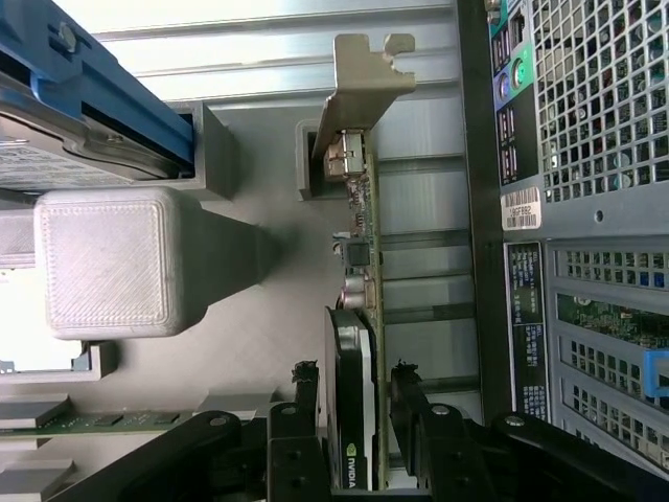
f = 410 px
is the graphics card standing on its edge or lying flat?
standing on its edge
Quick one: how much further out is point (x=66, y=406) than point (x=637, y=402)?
79 mm.
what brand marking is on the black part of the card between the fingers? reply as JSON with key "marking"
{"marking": "NVIDIA"}
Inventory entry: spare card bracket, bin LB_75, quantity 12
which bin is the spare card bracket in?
LB_75
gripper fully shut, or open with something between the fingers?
open, around the card
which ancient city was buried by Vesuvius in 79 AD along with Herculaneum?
Pompeii
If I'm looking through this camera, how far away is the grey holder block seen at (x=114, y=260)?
75 mm.
